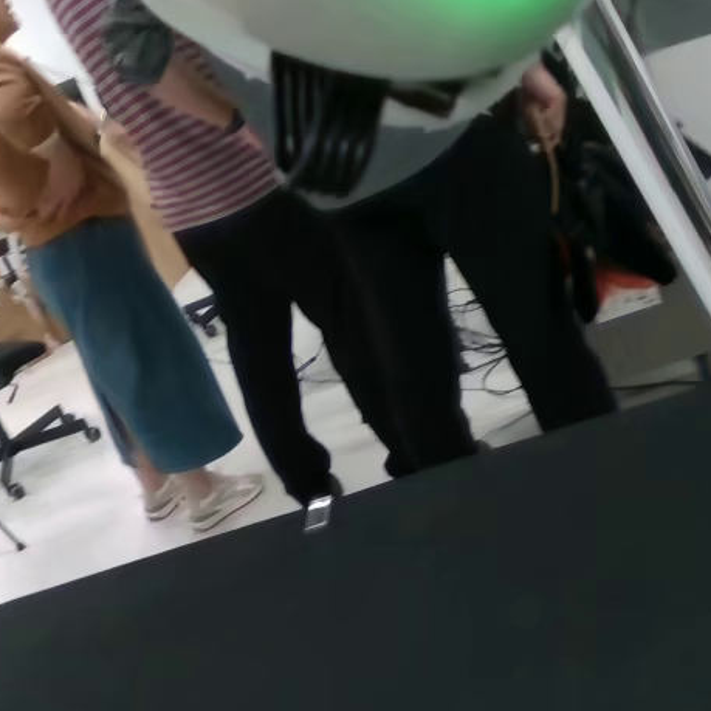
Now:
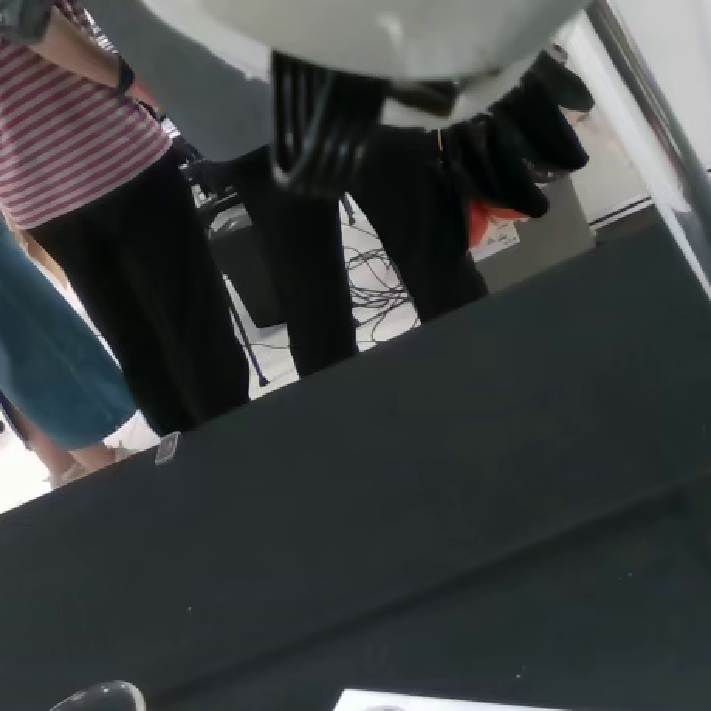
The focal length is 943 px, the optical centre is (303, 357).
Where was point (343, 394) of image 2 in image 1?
[519, 481]
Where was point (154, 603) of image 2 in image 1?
[310, 701]
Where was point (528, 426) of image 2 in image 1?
out of view
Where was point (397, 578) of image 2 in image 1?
out of view
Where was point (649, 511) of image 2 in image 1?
out of view
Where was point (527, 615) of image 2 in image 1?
out of view
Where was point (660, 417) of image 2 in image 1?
out of view
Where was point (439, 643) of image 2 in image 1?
out of view
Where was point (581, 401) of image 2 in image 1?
out of view
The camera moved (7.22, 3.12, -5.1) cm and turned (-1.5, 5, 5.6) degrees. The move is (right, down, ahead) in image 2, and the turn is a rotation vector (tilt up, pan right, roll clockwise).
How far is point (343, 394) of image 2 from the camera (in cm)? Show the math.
Match in image 1: (519, 481)
Lens distortion: small
Without the rotation = (519, 481) rotated by (1.5, -5, -5.6) degrees = (443, 437)
Disparity in x = 443 - 343 = 100 px
Pixels from centre = 443 - 303 = 140 px
Depth = (focal length · move right - pixels from centre · move ahead) / disparity = (943 · 7.22 - 140 · (-5.1)) / 100 = (6808.46 - (-714)) / 100 = 7522.46 / 100 = 75.2 cm
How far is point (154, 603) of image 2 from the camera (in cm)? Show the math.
Match in image 1: (310, 701)
Lens distortion: small
Without the rotation = (310, 701) rotated by (1.5, -5, -5.6) degrees = (260, 676)
Disparity in x = 260 - 154 = 106 px
Pixels from centre = 260 - 303 = -43 px
Depth = (focal length · move right - pixels from centre · move ahead) / disparity = (943 · 7.22 - (-43) · (-5.1)) / 106 = (6808.46 - 219.3) / 106 = 6589.16 / 106 = 62.2 cm
